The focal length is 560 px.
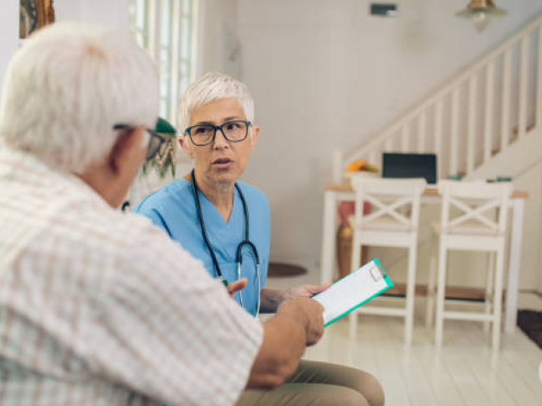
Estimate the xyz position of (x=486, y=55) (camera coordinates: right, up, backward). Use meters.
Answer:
(2.03, 1.39, -5.26)

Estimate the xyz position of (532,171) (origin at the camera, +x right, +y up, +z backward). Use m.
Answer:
(2.28, 0.27, -4.88)

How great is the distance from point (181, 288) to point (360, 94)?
5.48 meters

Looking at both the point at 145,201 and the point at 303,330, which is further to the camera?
the point at 145,201

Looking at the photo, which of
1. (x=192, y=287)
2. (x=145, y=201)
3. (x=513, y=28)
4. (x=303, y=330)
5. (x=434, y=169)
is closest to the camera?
(x=192, y=287)

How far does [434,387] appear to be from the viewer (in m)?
2.72

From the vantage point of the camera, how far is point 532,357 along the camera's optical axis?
321 centimetres

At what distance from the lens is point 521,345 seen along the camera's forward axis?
3425mm

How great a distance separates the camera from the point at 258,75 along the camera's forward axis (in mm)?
6028

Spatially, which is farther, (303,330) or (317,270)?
(317,270)

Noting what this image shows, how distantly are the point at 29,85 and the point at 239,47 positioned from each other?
538 centimetres

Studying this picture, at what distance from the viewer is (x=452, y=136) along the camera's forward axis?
196 inches

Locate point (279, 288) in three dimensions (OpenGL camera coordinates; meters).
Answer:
(0.07, -0.71, -4.65)

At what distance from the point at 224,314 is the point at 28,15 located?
6.62 ft

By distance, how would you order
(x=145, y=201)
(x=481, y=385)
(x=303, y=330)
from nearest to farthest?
(x=303, y=330), (x=145, y=201), (x=481, y=385)

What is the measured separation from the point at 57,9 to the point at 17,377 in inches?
91.4

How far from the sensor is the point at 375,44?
5844 mm

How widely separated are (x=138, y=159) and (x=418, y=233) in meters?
4.29

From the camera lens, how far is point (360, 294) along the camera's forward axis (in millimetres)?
1216

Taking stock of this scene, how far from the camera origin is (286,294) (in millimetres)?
1477

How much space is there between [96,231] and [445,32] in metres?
5.70

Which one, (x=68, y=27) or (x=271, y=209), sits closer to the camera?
(x=68, y=27)

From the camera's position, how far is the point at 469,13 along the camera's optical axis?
459 cm
